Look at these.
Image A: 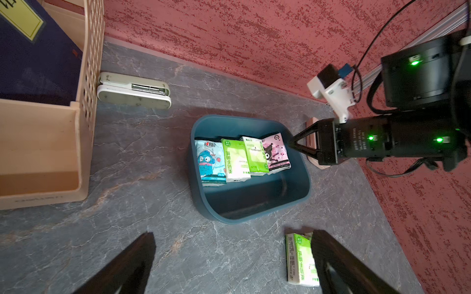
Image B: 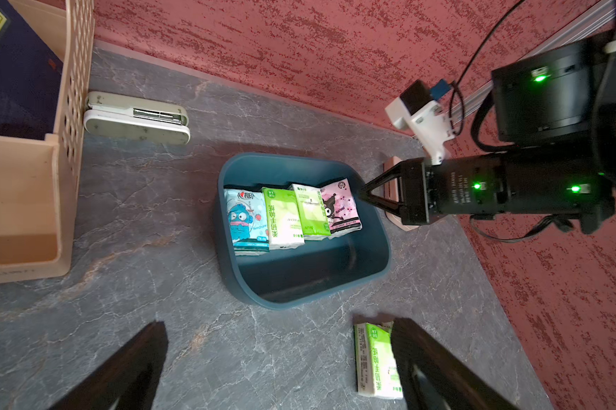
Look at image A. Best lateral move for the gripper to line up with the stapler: left.
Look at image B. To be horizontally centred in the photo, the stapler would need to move right.
